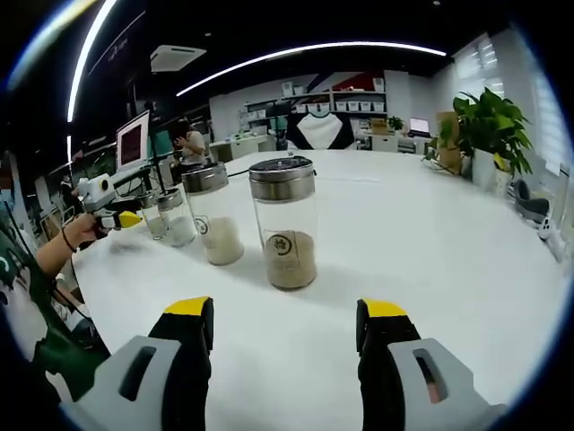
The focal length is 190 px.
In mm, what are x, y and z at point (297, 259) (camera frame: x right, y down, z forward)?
(11, 40, 166)

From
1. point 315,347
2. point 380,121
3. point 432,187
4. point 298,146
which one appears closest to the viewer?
point 315,347

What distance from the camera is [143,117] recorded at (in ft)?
1.85

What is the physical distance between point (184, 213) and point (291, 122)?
1177 mm

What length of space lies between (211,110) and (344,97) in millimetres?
4317

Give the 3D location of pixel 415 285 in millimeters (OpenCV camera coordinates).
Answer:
(139, 74, 157)

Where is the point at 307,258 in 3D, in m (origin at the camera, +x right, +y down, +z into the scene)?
(0.020, 0.039, 0.170)

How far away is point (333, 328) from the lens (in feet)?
0.45

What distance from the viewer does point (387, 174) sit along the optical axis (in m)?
0.52

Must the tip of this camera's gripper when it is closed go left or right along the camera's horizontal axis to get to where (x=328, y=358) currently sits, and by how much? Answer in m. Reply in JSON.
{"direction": "right", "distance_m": 0.022}

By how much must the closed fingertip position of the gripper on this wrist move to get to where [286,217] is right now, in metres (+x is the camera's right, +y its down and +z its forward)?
(-0.010, -0.054, 0.020)

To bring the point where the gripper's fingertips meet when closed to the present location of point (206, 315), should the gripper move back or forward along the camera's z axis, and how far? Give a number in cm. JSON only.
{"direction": "back", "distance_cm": 3.8}

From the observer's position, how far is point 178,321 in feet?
0.24

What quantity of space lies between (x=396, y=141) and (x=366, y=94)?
2477mm

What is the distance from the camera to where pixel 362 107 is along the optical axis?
3798 mm

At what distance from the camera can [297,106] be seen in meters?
4.56

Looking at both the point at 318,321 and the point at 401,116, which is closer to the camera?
the point at 318,321

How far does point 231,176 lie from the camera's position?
0.64m

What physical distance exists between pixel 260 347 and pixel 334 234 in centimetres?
18.5

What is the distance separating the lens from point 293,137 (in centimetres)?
123.9

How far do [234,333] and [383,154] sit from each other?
979 millimetres

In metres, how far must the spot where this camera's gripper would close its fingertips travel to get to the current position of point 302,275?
0.05

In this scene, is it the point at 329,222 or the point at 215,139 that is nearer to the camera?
the point at 329,222

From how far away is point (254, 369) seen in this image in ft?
0.35

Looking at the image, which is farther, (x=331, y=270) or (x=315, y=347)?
(x=331, y=270)

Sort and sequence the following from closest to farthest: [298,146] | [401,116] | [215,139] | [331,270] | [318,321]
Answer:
1. [318,321]
2. [331,270]
3. [298,146]
4. [401,116]
5. [215,139]

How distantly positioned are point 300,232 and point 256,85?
234.74 inches
